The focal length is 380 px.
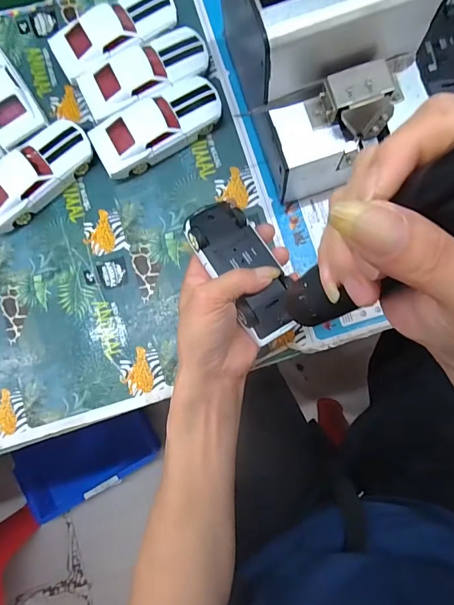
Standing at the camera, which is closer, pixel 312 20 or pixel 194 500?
pixel 312 20

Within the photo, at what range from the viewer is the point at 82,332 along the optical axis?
0.380 metres

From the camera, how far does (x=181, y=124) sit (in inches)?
14.52

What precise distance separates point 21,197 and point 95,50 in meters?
0.161

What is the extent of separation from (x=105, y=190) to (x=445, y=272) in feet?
1.147

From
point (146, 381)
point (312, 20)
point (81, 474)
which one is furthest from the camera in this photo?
point (81, 474)

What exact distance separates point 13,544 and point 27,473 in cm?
17.1

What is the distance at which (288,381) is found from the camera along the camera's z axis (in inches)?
42.97

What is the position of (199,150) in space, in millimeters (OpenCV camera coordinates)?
(-28, -155, 391)

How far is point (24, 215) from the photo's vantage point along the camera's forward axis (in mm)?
386

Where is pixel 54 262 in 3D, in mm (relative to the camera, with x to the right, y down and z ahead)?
(-176, -41, 390)

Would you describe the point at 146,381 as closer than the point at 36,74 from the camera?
Yes

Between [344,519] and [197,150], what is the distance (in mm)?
440

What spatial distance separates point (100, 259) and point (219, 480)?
236mm

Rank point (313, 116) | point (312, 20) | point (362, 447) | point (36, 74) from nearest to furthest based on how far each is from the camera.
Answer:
1. point (312, 20)
2. point (313, 116)
3. point (36, 74)
4. point (362, 447)

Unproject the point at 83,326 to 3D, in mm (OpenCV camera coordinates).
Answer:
(-143, 24, 380)

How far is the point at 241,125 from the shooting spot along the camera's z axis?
0.390m

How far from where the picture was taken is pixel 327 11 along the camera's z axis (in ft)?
0.794

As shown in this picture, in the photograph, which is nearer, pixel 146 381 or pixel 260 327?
pixel 260 327

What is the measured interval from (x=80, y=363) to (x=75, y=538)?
0.987m

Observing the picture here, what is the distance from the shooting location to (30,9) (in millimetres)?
420

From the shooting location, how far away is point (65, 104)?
1.335 ft

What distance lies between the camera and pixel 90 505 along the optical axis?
1.107 m
